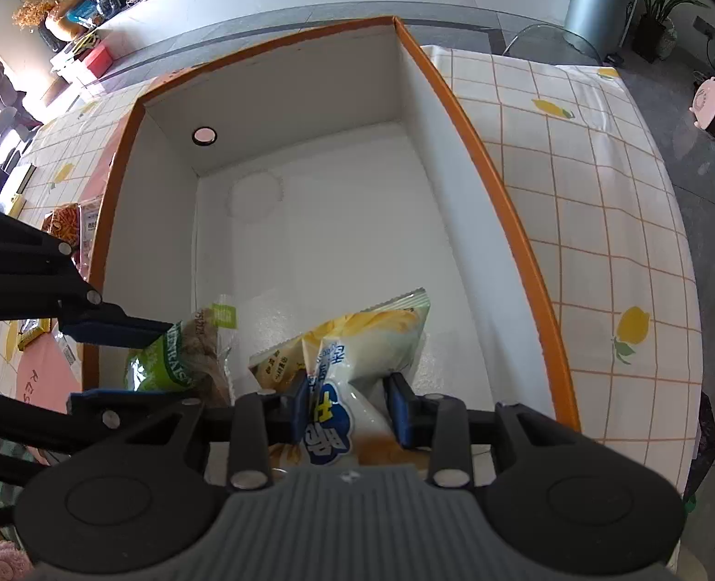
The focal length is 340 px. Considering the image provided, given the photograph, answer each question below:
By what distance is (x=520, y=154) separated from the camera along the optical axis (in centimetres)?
26.7

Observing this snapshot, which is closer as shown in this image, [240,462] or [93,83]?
[240,462]

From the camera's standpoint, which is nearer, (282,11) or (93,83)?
(282,11)

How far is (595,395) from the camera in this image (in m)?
0.194

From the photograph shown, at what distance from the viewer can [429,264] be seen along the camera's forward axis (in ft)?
0.799

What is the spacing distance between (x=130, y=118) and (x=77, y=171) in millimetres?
309

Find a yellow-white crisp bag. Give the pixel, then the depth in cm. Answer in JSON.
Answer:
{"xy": [356, 351], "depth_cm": 12.9}

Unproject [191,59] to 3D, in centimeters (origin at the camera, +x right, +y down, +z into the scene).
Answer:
(-73.1, -103.7, 115.3)

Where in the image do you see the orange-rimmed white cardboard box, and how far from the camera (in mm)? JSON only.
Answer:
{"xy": [489, 171], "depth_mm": 139}

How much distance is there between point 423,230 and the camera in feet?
0.830

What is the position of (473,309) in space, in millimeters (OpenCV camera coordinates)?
(77, 12, 221)

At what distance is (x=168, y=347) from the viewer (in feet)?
0.395

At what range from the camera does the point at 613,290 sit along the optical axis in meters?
0.217

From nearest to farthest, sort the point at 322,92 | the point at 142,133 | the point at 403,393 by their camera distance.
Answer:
the point at 403,393
the point at 142,133
the point at 322,92

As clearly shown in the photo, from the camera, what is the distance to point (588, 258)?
0.228m

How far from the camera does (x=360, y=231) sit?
26.0 centimetres

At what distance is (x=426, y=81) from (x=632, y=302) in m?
0.225

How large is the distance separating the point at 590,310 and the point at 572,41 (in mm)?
1390

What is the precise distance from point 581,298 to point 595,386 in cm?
6.6
